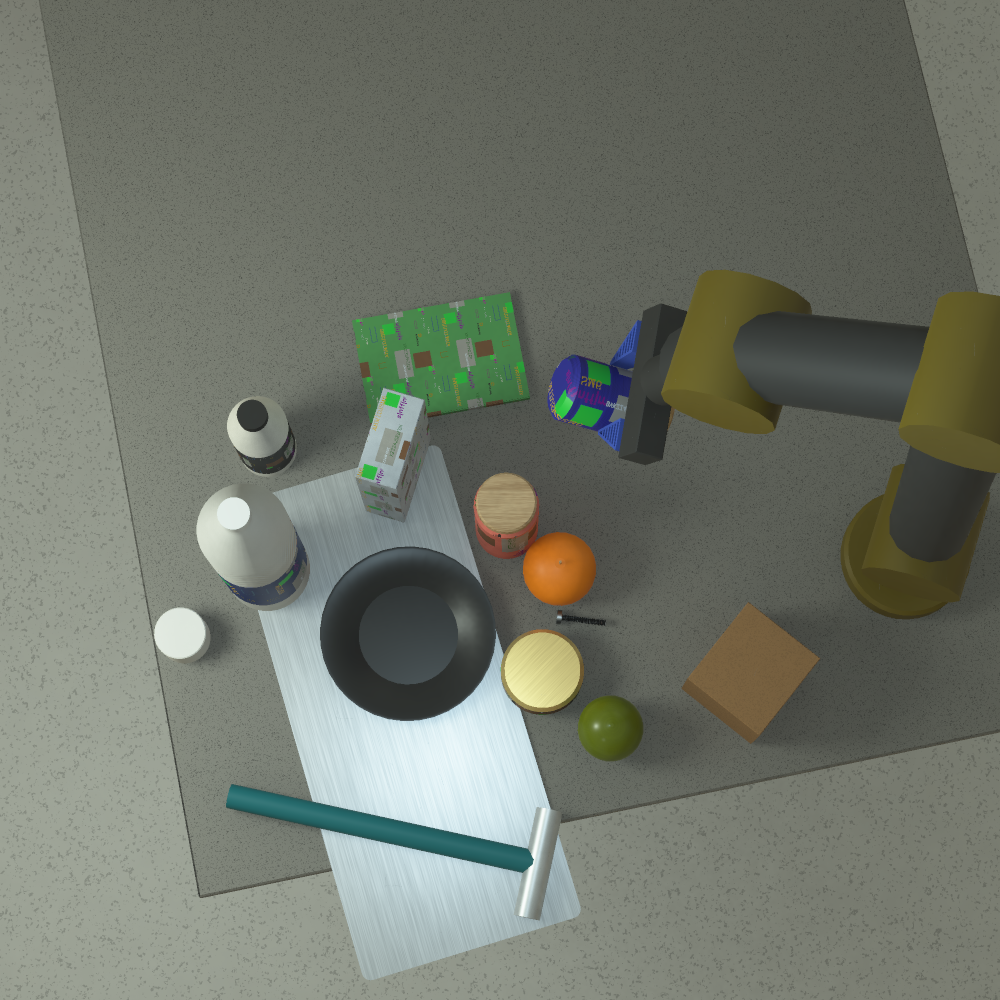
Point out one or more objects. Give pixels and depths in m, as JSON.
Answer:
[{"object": "book", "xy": [444, 355], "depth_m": 2.506}, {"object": "jar", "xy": [506, 515], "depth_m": 2.331}]

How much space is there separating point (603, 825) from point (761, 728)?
3.381ft

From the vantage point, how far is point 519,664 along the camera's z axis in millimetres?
2414

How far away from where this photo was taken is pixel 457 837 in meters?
2.39

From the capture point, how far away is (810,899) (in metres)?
3.33

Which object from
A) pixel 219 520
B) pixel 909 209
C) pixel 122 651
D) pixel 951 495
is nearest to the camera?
pixel 951 495

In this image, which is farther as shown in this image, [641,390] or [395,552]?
[395,552]

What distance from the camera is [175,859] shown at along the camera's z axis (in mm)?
3340

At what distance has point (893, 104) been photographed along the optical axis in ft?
8.42

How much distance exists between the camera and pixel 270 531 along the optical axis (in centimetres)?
221.4

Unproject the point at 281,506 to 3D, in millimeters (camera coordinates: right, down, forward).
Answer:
(-206, 6, 2242)

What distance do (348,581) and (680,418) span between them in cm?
38.9

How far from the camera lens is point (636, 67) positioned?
257.7 centimetres

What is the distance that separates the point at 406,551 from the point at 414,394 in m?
0.17

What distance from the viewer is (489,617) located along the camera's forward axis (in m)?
2.44

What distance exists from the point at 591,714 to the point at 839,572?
30.8 cm

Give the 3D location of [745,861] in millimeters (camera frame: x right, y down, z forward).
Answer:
(345, 508, 3336)

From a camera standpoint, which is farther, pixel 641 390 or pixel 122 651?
pixel 122 651
